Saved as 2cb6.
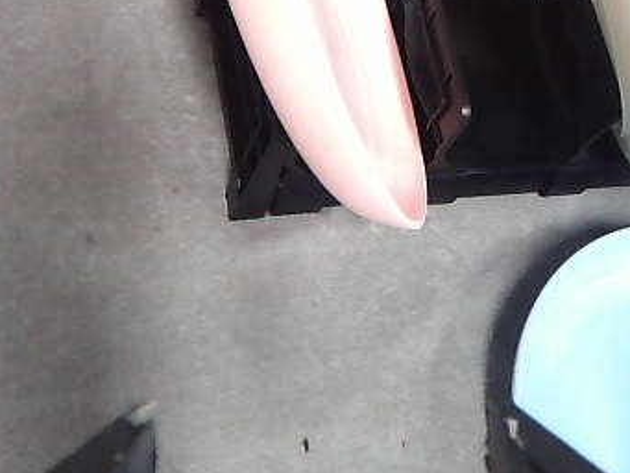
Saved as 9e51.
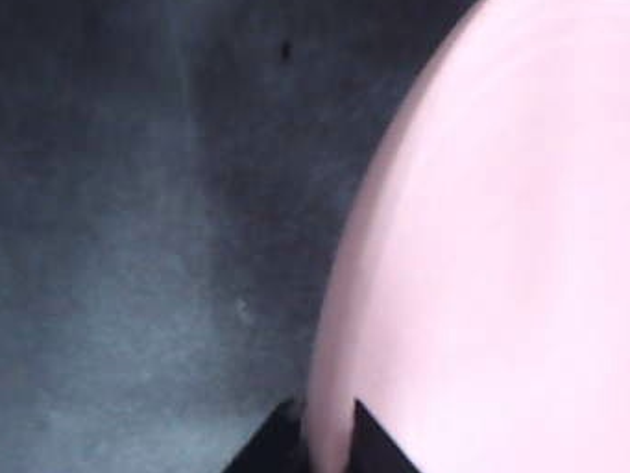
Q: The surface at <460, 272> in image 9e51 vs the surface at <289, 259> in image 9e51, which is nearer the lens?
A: The surface at <460, 272> in image 9e51
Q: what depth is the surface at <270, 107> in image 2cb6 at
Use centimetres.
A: 30.4 cm
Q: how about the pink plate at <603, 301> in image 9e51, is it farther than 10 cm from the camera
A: Yes
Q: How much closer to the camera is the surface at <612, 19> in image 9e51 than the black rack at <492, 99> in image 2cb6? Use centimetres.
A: 23.5 cm
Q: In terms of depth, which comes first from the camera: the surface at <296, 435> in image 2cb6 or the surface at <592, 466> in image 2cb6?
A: The surface at <592, 466> in image 2cb6
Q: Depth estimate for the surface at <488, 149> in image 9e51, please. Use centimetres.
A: 17.3 cm
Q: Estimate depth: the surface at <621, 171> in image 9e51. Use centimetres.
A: 19.8 cm
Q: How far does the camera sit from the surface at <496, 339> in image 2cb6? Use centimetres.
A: 38.8 cm
